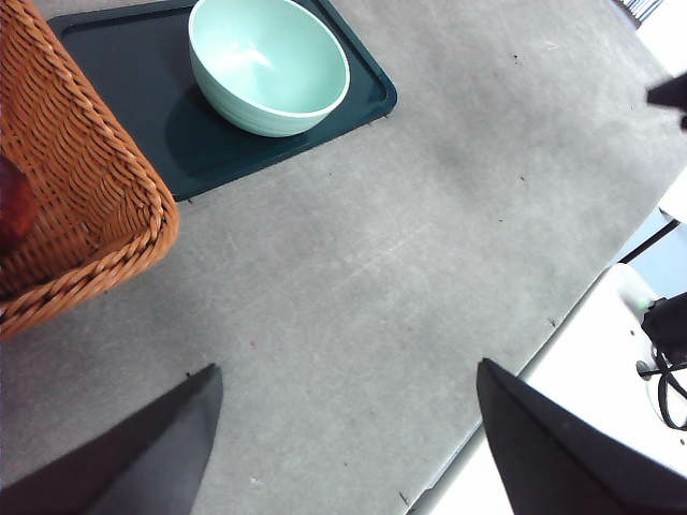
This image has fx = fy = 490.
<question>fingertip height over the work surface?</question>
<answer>around 19.9 centimetres</answer>
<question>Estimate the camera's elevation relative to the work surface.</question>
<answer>around 31.0 centimetres</answer>
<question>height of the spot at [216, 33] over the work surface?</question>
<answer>around 3.1 centimetres</answer>
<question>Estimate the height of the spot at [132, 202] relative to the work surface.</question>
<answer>around 5.2 centimetres</answer>
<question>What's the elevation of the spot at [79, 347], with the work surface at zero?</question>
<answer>around 0.0 centimetres</answer>
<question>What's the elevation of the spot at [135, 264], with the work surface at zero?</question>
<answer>around 6.1 centimetres</answer>
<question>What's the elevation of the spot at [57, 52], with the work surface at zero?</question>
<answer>around 6.3 centimetres</answer>
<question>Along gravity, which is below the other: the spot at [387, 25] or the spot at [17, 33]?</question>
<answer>the spot at [387, 25]</answer>
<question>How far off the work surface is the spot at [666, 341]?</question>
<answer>around 2.0 centimetres</answer>
